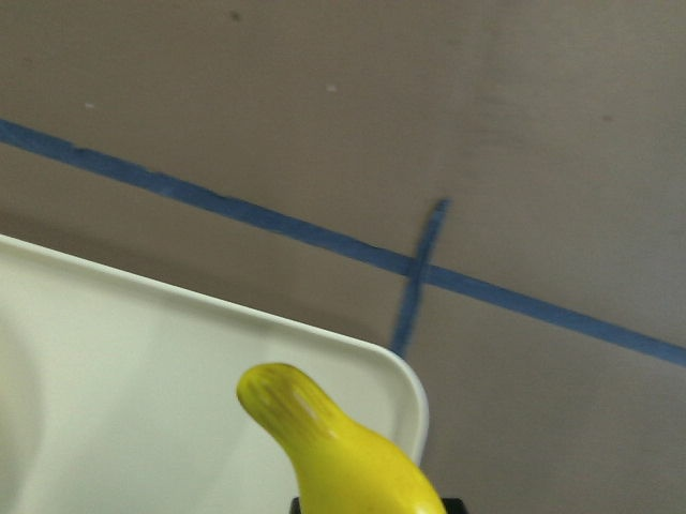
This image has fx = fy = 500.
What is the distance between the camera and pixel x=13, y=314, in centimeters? 21.8
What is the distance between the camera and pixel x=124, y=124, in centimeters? 22.7
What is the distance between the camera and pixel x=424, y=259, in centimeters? 24.9
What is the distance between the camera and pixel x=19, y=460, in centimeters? 21.8
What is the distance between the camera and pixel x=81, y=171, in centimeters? 22.4
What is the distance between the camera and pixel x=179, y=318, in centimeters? 22.9
